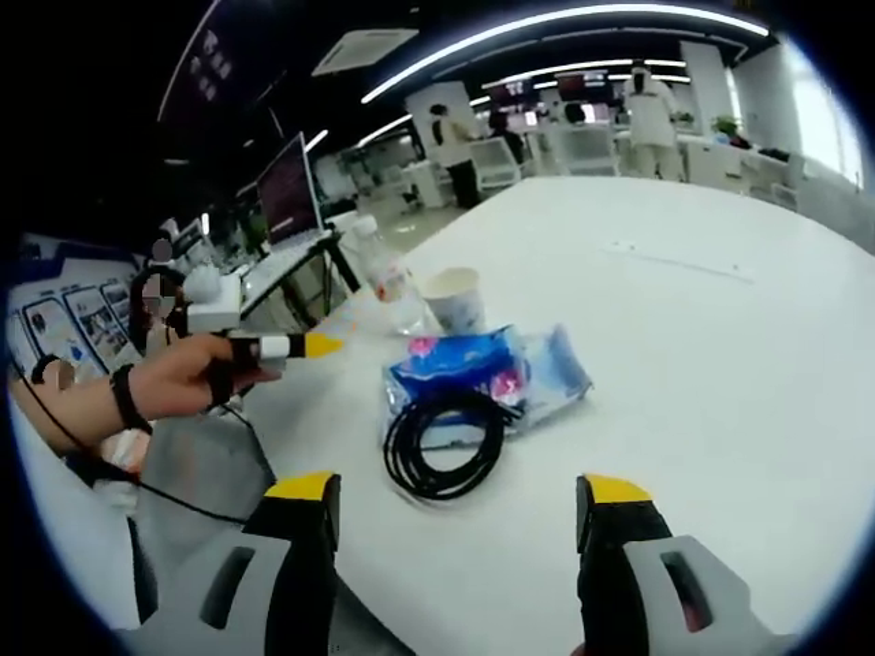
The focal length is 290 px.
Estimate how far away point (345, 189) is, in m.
4.404
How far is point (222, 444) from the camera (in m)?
0.310
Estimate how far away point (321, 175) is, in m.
4.116
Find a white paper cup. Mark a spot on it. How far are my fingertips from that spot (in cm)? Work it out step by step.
Where the fingertips would meet: pixel (474, 459), depth: about 12.8 cm
White paper cup: pixel (451, 294), depth: about 31.6 cm
Ahead = object depth - fingertip depth = 31.6 - 12.8 = 18.8 cm
Right of the fingertips: about -1.0 cm
Down from the fingertips: about -10.7 cm
Total distance = sqrt(ahead^2 + right^2 + down^2) = sqrt(18.8^2 + (-1.0)^2 + (-10.7)^2) = 21.7 cm
